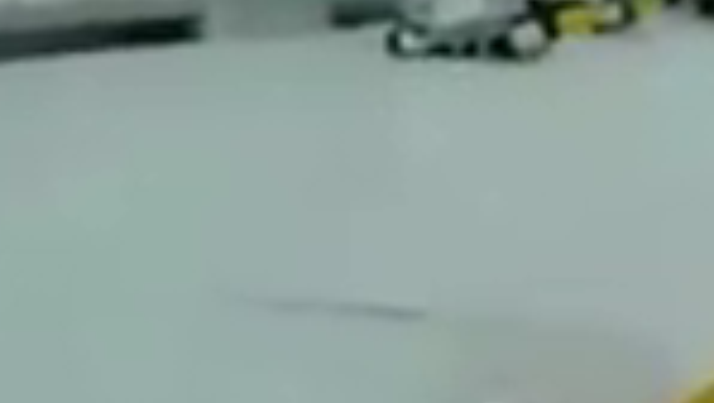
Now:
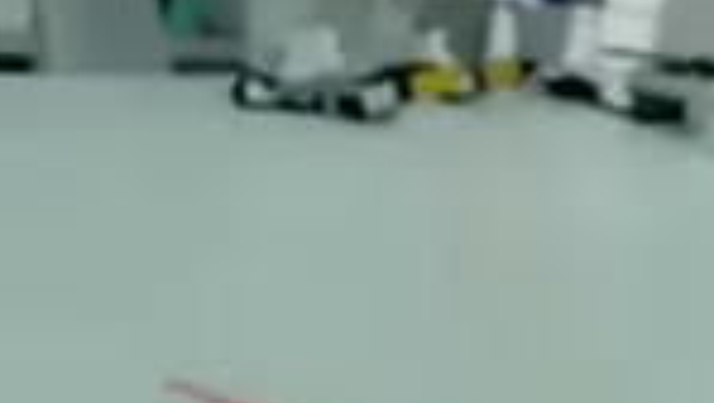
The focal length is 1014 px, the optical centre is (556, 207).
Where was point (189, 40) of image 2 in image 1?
out of view
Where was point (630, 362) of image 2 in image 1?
out of view
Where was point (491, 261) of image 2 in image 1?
[631, 191]
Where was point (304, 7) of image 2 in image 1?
out of view
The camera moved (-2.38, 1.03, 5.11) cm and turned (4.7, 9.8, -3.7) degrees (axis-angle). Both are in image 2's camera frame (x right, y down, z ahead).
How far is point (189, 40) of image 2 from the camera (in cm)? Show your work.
Same point in image 1: out of view, so can't triangulate
Depth by eye ~ 255.5 cm
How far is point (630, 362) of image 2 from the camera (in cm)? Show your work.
Same point in image 1: out of view, so can't triangulate
Depth by eye ~ 41.2 cm
